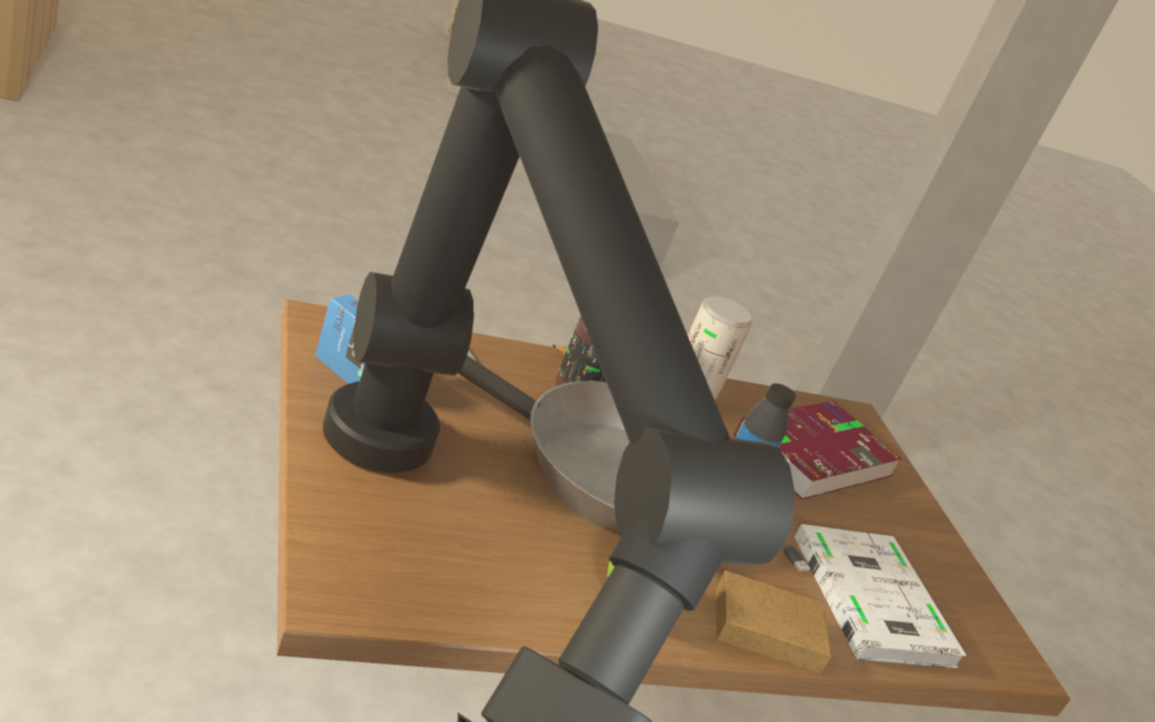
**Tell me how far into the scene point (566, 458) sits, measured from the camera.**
About 1.27 metres

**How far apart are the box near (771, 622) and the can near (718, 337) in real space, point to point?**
About 0.41 metres

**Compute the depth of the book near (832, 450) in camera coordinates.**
About 1.42 metres

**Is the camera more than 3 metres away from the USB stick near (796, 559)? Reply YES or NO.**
NO

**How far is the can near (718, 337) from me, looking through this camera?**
About 1.42 metres

